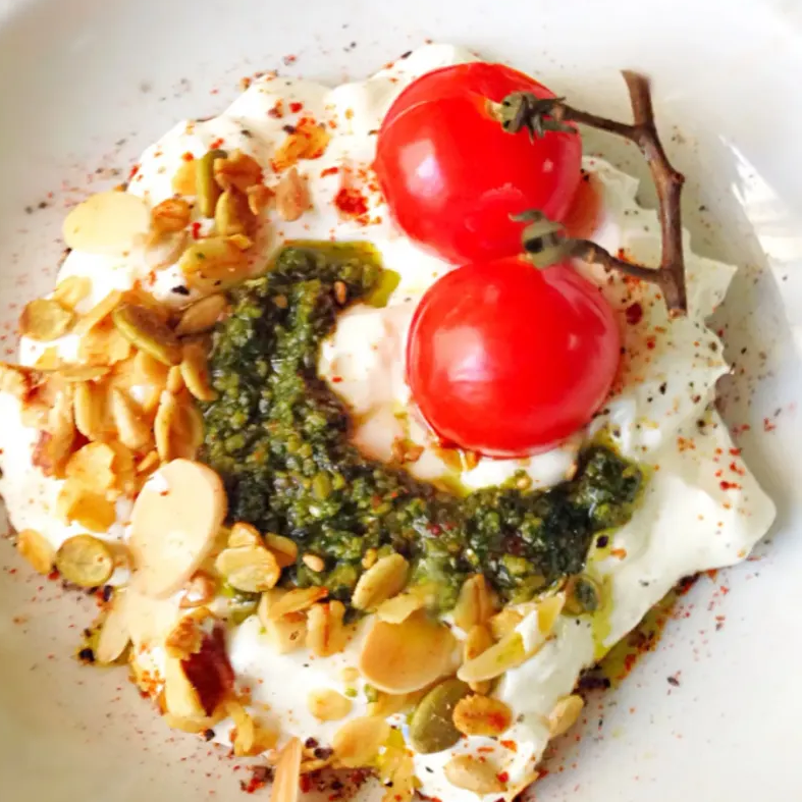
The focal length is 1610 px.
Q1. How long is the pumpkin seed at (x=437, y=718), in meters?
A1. ~0.011 m

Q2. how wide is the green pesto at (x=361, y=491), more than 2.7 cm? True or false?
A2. true

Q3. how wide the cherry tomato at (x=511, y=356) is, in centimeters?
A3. ~2.8 cm

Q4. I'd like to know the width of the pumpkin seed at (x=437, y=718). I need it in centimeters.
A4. ~0.7 cm

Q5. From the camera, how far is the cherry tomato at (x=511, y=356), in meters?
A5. ~0.205 m

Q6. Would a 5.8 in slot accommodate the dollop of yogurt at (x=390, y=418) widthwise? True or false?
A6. true

